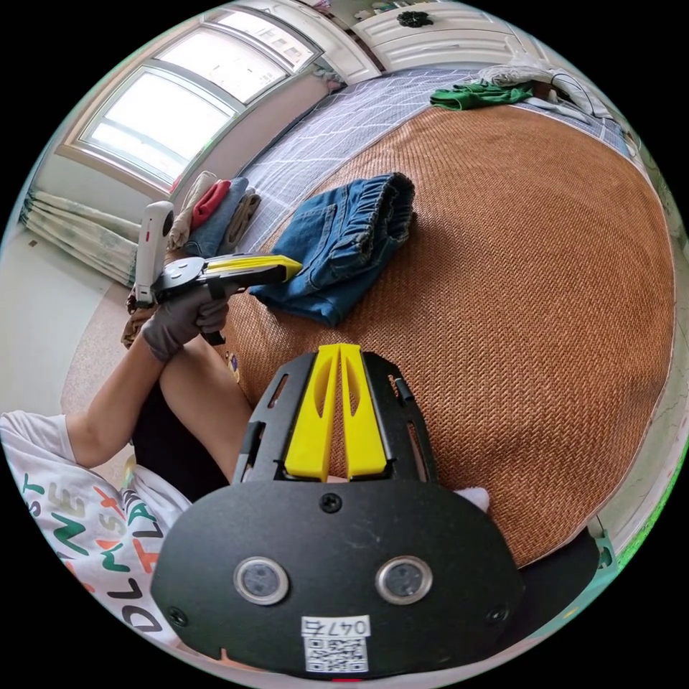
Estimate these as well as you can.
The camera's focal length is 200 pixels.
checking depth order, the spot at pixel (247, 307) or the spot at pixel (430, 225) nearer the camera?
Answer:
The spot at pixel (430, 225).
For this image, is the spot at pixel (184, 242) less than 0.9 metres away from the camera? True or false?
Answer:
True.
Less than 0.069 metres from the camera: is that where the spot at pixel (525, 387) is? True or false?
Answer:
False.
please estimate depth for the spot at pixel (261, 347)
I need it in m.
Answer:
0.295 metres.
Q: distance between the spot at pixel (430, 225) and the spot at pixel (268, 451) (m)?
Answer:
0.256 metres.
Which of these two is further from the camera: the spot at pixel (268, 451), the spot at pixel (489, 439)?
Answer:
The spot at pixel (489, 439).
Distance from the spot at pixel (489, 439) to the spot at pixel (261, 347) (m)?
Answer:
0.304 metres.
